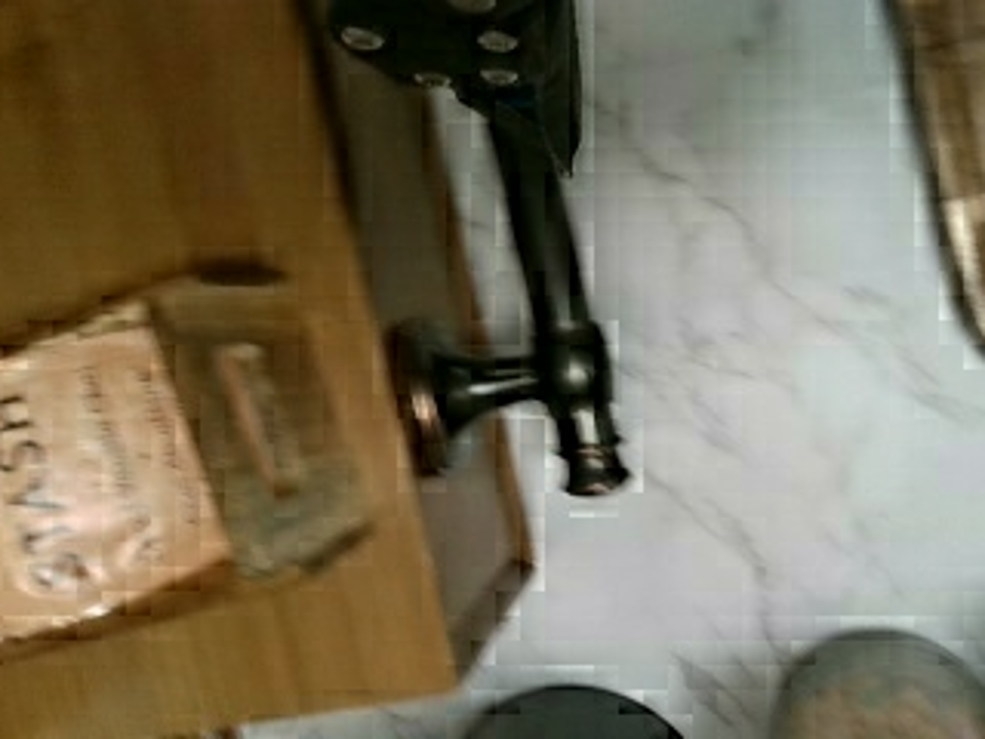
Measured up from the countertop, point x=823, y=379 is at 0.000 m.
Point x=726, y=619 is 0.000 m above the countertop.
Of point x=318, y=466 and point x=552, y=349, point x=318, y=466 is higher.
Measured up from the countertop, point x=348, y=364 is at 0.126 m.
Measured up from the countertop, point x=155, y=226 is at 0.126 m.
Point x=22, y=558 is 0.180 m above the countertop.
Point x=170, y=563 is 0.164 m above the countertop.
